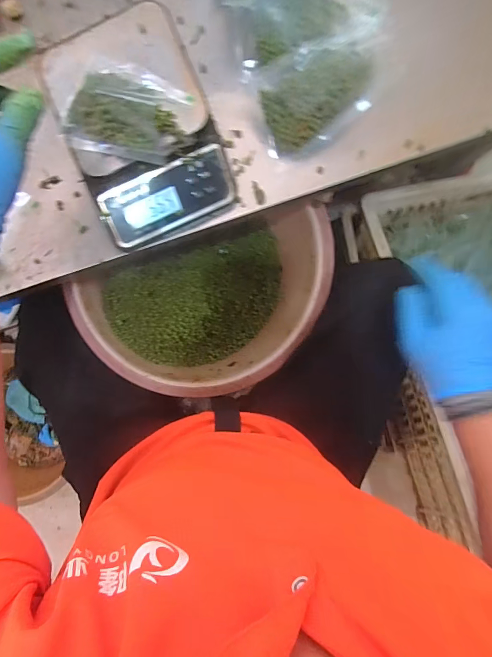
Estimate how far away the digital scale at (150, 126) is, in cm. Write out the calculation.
Edge pixels: (94, 26), (182, 228)
Physical size ≈ 23.3 cm
Size in the image = √((182 - 94)² + (228 - 26)²) = 220 px
Focal length ≈ 360 px
Depth = focal length · physical size / size in the image = 360 · 23.3 / 220 = 38.1 cm
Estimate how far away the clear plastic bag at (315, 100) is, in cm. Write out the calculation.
Edge pixels: (258, 86), (369, 86)
Physical size ≈ 11.6 cm
Size in the image = 369 - 258 = 111 px
Depth = focal length · physical size / size in the image = 360 · 11.6 / 111 = 37.6 cm
